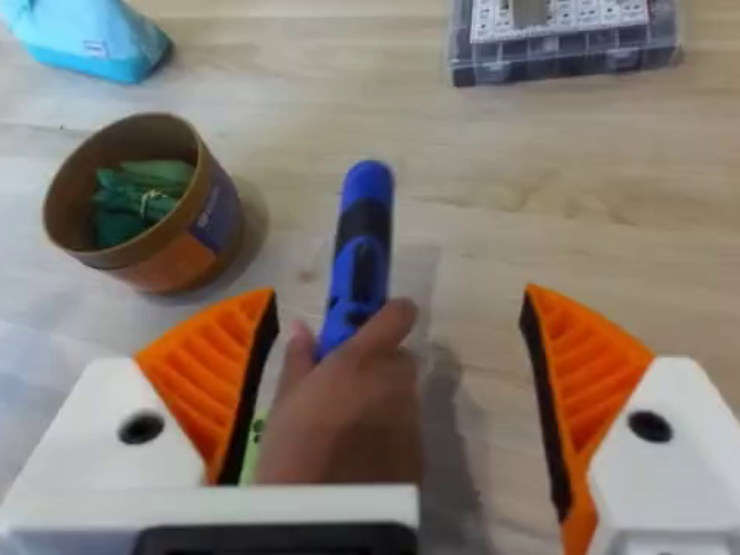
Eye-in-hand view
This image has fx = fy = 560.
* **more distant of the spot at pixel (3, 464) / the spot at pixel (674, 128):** The spot at pixel (3, 464)
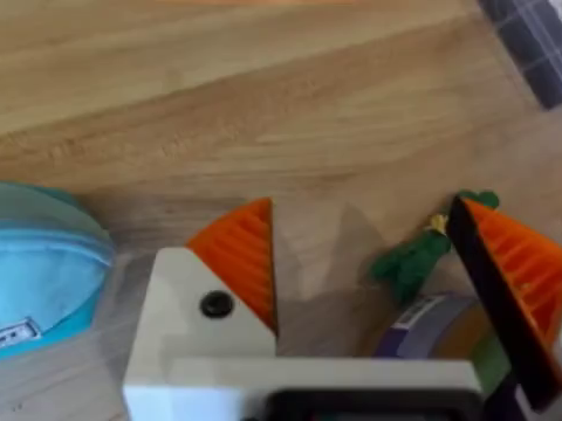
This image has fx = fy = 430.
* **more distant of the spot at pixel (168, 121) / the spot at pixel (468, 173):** The spot at pixel (468, 173)
